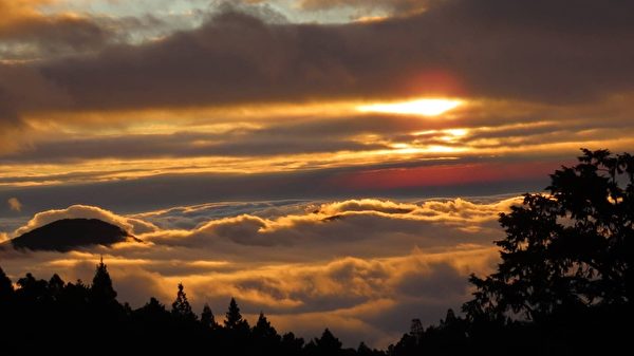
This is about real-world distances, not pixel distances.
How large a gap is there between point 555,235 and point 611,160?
3.93m

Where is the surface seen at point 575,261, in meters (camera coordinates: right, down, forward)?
(10.78, 3.48, 37.66)

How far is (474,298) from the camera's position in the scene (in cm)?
4009

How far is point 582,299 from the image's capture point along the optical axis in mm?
37312

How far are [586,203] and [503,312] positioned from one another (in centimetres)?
615

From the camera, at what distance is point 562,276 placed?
3800 centimetres

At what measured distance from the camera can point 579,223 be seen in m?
37.9

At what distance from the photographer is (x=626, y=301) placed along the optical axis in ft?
116

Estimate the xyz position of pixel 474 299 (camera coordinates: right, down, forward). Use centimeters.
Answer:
(703, 541, 4016)

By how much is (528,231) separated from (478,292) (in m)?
3.48

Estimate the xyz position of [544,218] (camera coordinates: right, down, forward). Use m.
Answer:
(9.87, 1.74, 39.12)

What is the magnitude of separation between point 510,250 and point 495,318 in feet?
10.5

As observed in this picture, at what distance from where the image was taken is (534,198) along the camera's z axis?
129ft

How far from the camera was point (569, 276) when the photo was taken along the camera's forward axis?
3756cm

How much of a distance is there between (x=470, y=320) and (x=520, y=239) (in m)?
4.48

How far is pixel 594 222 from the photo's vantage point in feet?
124

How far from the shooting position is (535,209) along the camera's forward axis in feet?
129
